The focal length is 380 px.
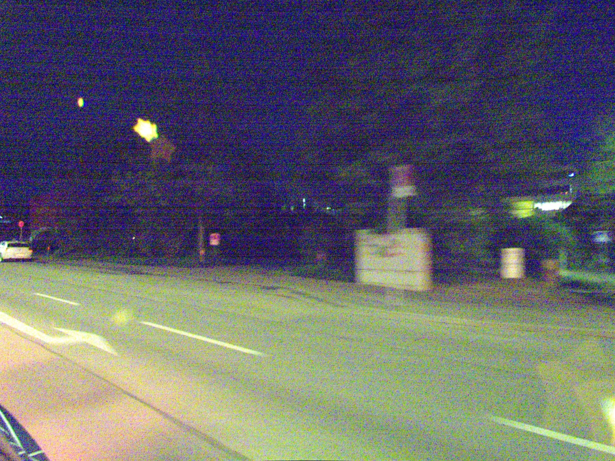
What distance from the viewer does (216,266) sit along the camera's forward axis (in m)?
19.6

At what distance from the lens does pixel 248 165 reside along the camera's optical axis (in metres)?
19.7

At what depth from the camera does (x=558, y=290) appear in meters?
12.0

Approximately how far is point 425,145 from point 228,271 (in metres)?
10.4

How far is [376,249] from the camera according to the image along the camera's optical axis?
11.6 m

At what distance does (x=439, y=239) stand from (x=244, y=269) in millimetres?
9980

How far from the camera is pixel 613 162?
50.4ft

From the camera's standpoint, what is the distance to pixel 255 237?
28246 millimetres

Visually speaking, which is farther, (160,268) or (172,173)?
(160,268)

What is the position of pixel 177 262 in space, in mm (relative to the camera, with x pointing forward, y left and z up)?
(19308, 6523, -1576)

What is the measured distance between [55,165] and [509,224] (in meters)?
27.8

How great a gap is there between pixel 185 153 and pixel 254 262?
801 centimetres

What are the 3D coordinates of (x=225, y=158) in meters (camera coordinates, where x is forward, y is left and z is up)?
(18.23, 3.90, 3.33)

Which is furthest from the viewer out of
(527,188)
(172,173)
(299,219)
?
(299,219)

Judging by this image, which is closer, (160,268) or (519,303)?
(519,303)

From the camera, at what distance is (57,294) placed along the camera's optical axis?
10458mm

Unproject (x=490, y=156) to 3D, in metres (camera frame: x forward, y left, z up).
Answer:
(10.25, -4.90, 1.92)

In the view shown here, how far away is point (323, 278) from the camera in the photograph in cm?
1326

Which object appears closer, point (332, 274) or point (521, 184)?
point (521, 184)

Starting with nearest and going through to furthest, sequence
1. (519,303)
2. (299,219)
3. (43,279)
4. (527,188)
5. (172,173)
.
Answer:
1. (519,303)
2. (527,188)
3. (43,279)
4. (172,173)
5. (299,219)

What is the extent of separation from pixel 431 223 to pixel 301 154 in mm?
5988

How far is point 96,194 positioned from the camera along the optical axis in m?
27.4

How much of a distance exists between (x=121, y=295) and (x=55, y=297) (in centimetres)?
156
